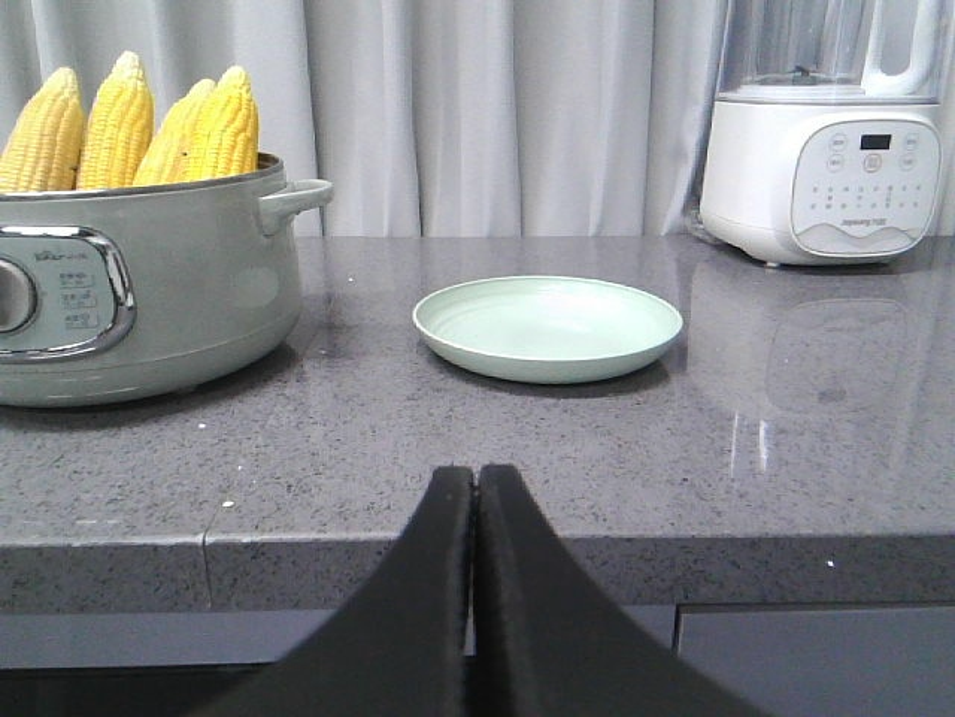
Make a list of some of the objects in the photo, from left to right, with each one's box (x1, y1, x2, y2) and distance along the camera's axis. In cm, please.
yellow corn cob: [0, 67, 84, 191]; 53.0 cm
gray slow cooker: [0, 154, 333, 406]; 41.7 cm
yellow corn cob: [76, 51, 154, 190]; 56.2 cm
yellow corn cob: [133, 79, 215, 187]; 54.5 cm
yellow corn cob: [187, 66, 258, 181]; 52.8 cm
light green plate: [413, 276, 683, 384]; 58.8 cm
white blender: [700, 0, 952, 264]; 71.0 cm

